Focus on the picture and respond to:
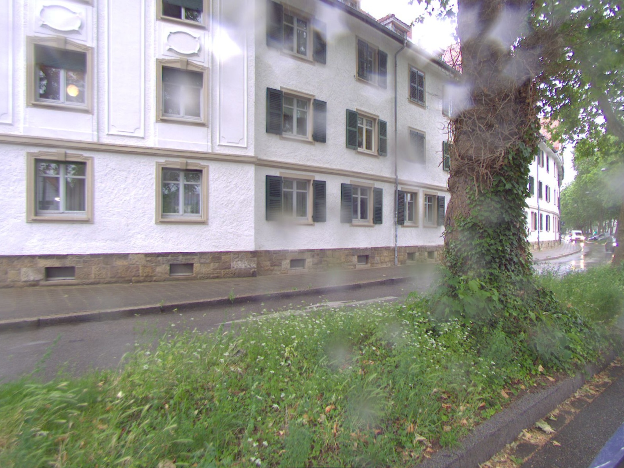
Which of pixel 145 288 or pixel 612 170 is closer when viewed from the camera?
pixel 145 288

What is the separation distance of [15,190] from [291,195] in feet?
26.9

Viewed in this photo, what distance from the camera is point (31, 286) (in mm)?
10556

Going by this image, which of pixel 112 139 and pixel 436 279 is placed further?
pixel 112 139

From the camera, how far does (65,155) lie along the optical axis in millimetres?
10892

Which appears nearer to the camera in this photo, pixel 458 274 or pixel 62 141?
pixel 458 274

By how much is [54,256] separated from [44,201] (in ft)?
5.46

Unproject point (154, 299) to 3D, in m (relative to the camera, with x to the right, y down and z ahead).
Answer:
(-3.53, 1.42, 8.86)

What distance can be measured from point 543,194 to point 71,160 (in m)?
38.5

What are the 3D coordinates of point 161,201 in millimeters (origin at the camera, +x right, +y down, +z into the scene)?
(-4554, -939, 11934)

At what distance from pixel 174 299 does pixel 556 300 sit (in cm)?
771

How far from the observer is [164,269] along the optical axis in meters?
11.8

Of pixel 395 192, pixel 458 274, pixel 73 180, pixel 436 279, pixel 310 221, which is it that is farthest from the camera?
pixel 395 192

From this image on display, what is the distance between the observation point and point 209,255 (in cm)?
1227

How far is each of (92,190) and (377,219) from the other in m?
10.6

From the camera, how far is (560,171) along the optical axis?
4998 cm

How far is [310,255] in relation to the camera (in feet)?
47.1

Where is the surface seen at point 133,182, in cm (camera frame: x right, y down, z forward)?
(-525, -145, 1158)

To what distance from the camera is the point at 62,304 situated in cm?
815

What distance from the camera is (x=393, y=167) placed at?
17.5m

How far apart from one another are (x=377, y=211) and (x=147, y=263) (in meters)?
9.41

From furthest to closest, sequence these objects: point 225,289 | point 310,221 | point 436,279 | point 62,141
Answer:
point 310,221 > point 62,141 > point 225,289 > point 436,279

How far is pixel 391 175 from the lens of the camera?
17307mm
